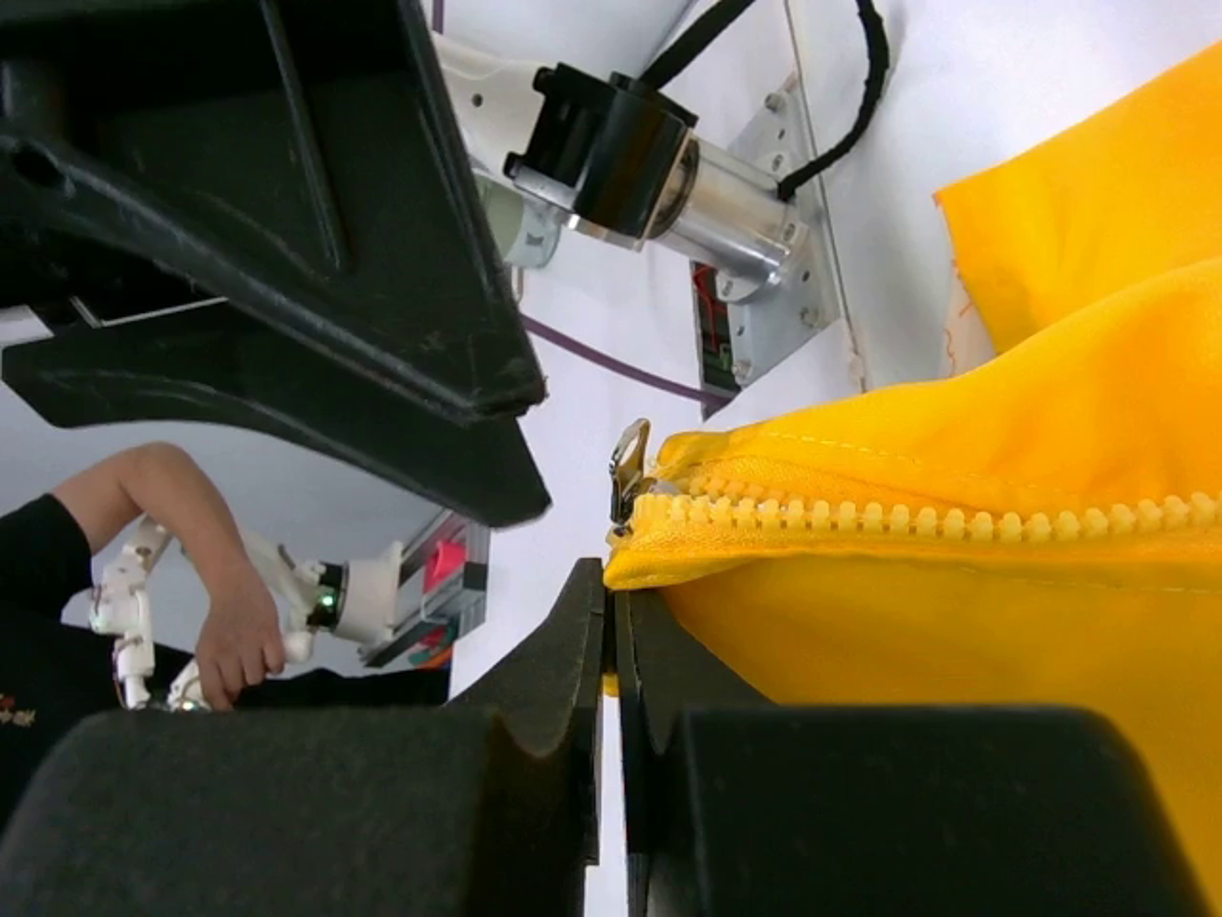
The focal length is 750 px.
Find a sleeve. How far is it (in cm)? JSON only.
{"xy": [44, 545], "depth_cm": 78.7}
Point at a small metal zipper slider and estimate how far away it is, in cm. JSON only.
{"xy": [631, 482], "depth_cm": 13.8}
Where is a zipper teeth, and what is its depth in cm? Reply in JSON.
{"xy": [718, 501], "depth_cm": 12.6}
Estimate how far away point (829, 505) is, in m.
0.127
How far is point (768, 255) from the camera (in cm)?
45.3
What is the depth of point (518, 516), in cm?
14.4
